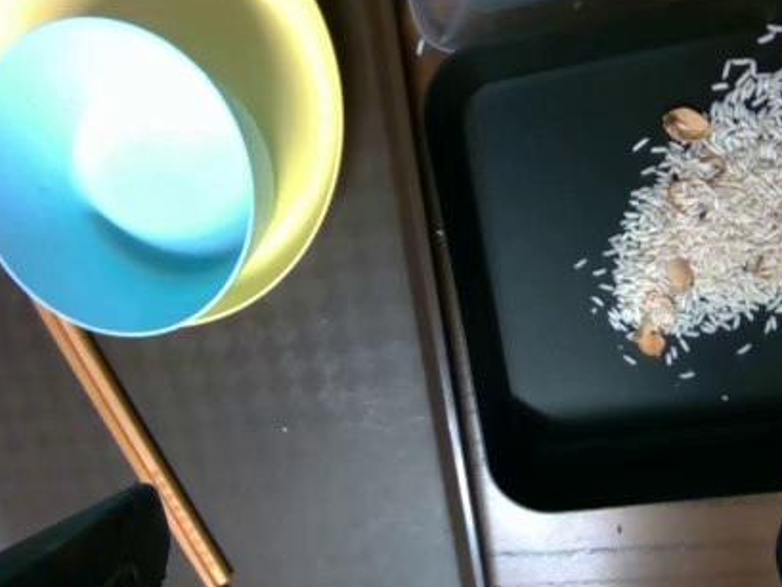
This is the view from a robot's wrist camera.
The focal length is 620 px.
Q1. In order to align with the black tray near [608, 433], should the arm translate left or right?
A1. Pretty sure it's right.

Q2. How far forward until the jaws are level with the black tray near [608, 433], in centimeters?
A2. Close to 17.0 cm.

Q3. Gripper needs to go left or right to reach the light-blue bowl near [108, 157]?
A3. For the light-blue bowl near [108, 157], it's left.

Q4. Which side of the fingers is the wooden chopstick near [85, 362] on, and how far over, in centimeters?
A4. Estimate: 19.2 cm to the left.

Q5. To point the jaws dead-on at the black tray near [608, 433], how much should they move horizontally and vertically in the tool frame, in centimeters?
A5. You'd move 6.6 cm to the right and 10.0 cm down.

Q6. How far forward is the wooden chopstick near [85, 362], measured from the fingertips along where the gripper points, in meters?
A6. Still 0.199 m.

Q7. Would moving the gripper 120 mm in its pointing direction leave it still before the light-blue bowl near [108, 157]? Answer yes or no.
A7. Yes

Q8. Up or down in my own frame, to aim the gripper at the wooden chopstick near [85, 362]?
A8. The gripper should go down.

